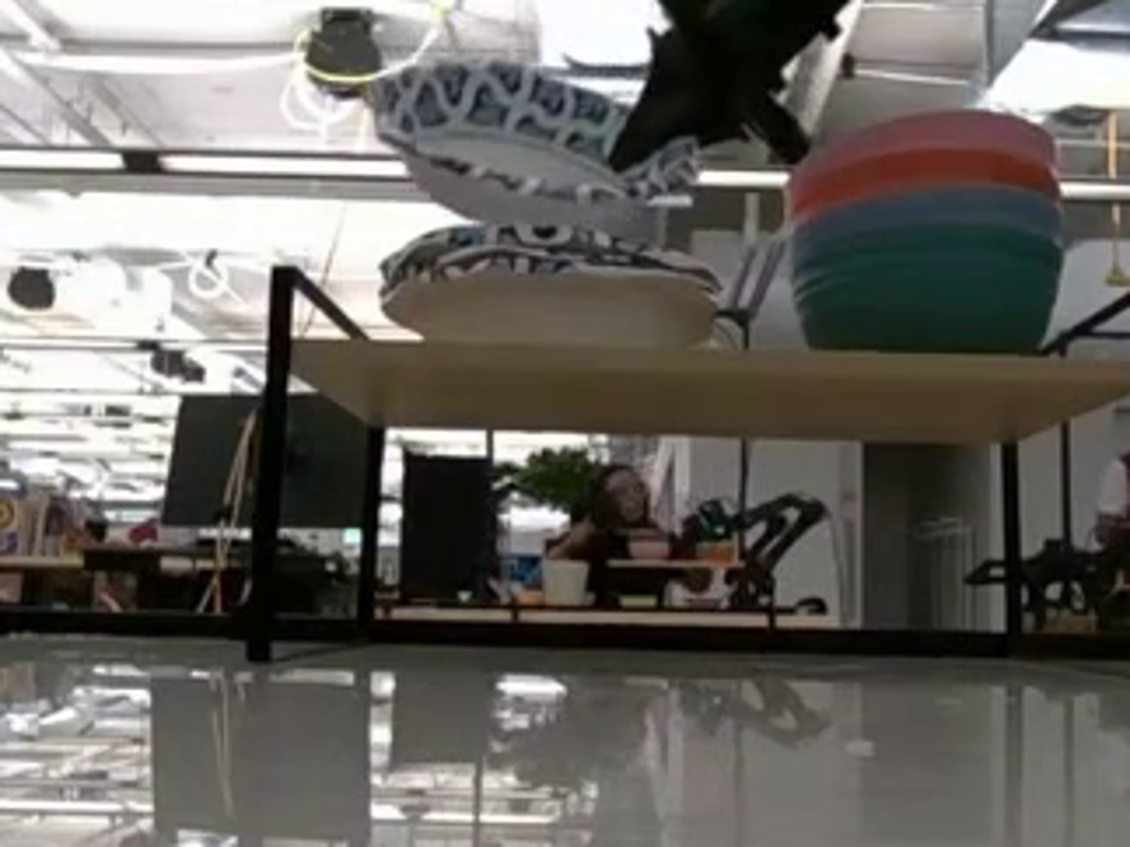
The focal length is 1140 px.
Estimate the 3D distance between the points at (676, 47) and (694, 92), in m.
0.026
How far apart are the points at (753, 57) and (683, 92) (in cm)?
4.3
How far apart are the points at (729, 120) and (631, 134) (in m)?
0.057
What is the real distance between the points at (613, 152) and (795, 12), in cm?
12.7
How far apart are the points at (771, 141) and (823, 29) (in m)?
0.091
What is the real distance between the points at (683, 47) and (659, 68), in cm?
3.0
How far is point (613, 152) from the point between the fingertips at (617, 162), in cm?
0.8
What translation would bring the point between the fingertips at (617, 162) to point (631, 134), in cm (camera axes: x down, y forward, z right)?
-1.2, -1.5, 0.9
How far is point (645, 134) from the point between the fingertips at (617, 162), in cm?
3.0
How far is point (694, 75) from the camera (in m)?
0.618
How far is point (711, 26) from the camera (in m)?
0.629
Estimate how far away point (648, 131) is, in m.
0.651
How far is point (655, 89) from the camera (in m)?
0.655
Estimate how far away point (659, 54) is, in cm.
64.9
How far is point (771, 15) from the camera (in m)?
0.623
